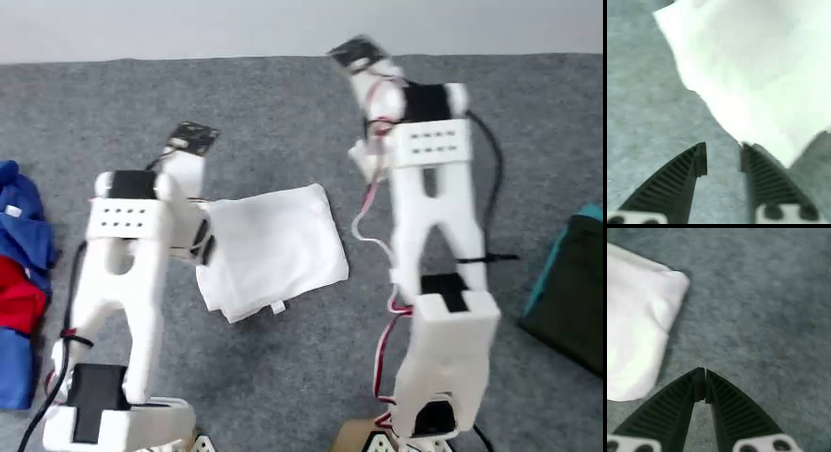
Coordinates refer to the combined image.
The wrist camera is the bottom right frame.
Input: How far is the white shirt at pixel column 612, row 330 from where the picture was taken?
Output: The depth is 218 mm.
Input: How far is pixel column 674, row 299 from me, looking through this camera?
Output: Maybe 216 mm.
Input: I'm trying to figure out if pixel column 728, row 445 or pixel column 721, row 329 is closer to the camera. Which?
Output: Looks like pixel column 728, row 445.
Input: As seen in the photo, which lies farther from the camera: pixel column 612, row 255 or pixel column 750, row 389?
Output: That would be pixel column 750, row 389.
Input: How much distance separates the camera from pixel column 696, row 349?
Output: Close to 231 mm.
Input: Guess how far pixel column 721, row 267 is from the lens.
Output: Pixel column 721, row 267 sits about 216 mm away.
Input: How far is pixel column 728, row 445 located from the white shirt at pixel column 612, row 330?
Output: I'd say 186 mm.
